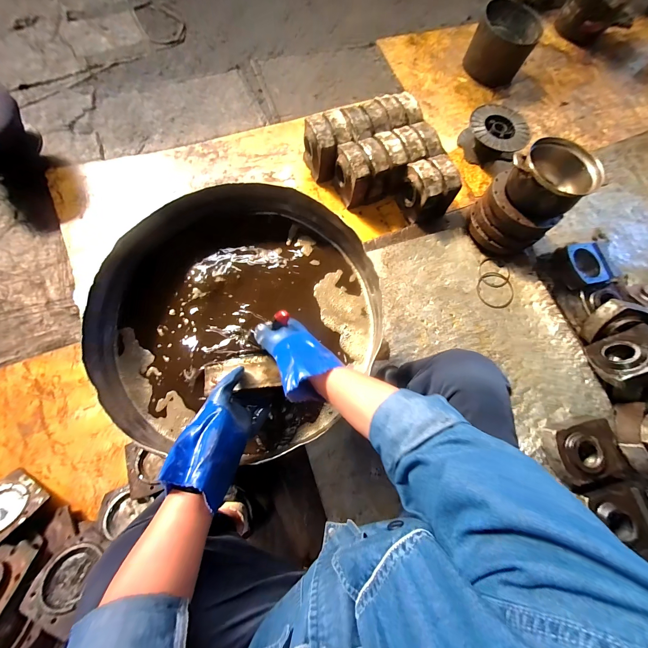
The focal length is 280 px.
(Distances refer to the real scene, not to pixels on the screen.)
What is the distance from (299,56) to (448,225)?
4.064ft

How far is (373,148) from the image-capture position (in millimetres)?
1010

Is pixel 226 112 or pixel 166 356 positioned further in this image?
pixel 226 112

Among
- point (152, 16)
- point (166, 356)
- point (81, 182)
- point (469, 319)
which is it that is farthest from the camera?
point (152, 16)

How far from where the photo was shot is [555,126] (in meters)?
1.319

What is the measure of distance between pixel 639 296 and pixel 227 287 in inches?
55.61

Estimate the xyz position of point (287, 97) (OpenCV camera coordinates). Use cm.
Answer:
(-17.9, -111.0, 136.4)

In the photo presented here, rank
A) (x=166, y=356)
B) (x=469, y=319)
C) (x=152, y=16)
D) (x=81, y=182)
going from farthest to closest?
1. (x=152, y=16)
2. (x=81, y=182)
3. (x=469, y=319)
4. (x=166, y=356)

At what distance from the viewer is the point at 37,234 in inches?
52.12

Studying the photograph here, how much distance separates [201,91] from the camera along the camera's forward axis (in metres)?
1.367

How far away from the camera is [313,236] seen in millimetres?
727

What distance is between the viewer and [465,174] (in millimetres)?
1214

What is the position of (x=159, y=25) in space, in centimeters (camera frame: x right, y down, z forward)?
(-90.4, -164.0, 152.5)

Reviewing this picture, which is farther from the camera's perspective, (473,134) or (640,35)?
(640,35)

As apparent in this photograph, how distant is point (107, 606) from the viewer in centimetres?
30.1

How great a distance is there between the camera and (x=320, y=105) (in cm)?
134.5

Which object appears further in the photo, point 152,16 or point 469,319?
point 152,16

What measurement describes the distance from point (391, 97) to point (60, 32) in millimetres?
1984

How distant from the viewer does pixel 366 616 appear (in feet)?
0.730

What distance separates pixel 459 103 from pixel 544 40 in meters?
0.796

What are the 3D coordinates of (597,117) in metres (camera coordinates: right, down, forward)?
(1.337, -1.013, 1.360)

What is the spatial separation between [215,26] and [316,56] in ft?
2.087

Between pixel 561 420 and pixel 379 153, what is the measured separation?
3.646 ft
